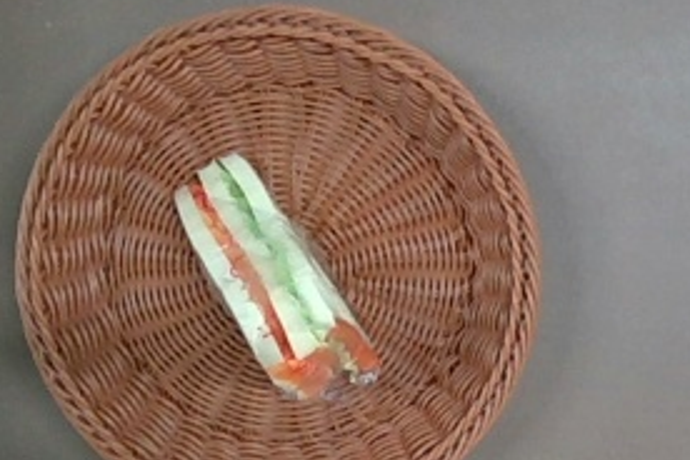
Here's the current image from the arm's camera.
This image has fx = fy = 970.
### Would the round reddish-brown wicker basket at column 441, row 123 overhang the gripper more than the sandwich at column 276, row 283 does?
yes

### If you resized a life-size image of the round reddish-brown wicker basket at column 441, row 123 to match the actual dimensions of the sandwich at column 276, row 283, would you be enlarging it?
no

